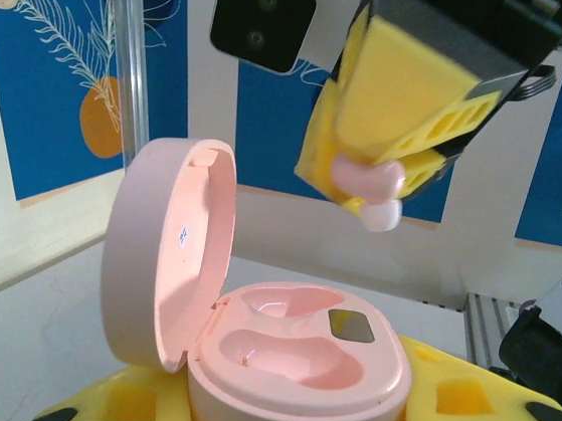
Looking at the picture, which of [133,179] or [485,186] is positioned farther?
[485,186]

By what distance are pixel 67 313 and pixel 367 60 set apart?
623 mm

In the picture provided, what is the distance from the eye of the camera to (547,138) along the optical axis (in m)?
0.608

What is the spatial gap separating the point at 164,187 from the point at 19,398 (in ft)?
1.686

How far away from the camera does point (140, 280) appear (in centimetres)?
6.3

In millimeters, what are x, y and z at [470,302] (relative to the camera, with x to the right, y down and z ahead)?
(341, 167, 697)

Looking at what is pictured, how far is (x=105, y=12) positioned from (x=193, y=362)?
0.854m

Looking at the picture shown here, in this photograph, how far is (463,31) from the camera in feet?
0.402

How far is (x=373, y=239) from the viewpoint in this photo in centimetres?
76.3

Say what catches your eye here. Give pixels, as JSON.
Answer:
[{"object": "case", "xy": [303, 362]}]

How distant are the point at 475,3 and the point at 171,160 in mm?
128

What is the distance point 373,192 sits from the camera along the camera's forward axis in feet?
0.361

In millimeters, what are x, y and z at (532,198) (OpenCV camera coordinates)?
(420, -20, 642)

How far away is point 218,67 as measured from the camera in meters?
0.772

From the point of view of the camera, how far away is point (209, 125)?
2.676 feet

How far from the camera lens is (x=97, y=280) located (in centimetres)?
68.0

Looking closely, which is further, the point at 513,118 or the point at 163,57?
the point at 163,57

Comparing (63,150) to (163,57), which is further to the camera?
(163,57)
